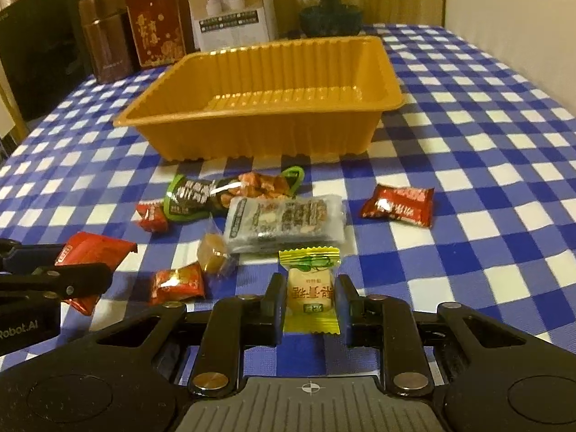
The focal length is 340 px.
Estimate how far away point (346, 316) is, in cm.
9.7
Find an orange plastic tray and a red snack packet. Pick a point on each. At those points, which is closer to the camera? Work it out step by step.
Orange plastic tray: pixel (292, 85), depth ≈ 44.3 cm
Red snack packet: pixel (411, 205), depth ≈ 24.6 cm
Comparison: 24.6 < 44.3
Answer: red snack packet
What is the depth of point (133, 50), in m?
0.593
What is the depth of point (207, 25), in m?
0.541
